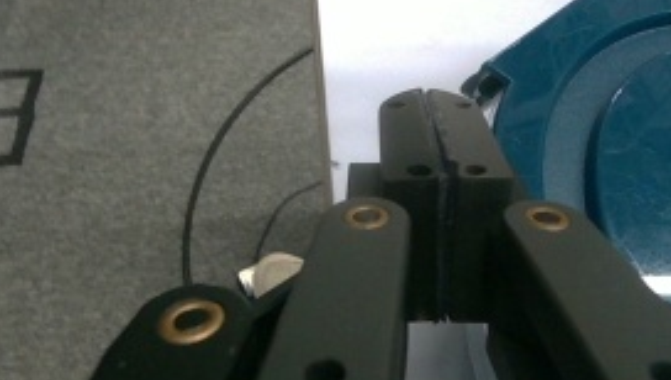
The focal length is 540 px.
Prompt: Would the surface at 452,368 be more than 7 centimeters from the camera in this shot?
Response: Yes

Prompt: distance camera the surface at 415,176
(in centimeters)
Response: 8.5 centimeters

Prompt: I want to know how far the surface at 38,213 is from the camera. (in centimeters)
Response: 86.0 centimeters

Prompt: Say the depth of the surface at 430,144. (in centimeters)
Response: 9.4 centimeters

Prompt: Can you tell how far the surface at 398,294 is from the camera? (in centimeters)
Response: 6.3 centimeters

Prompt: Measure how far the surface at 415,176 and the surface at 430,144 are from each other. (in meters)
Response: 0.012 meters

